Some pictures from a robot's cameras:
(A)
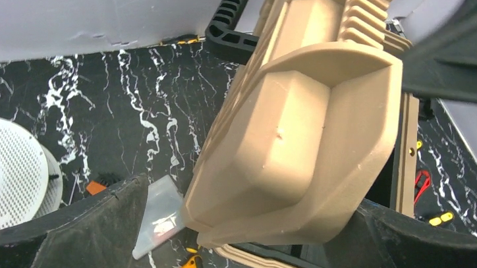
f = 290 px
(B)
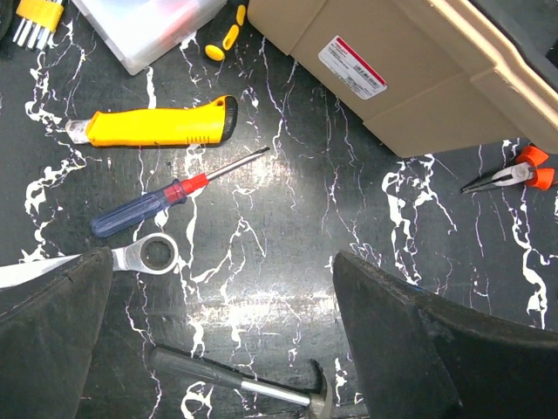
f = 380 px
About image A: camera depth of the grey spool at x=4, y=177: 38 cm
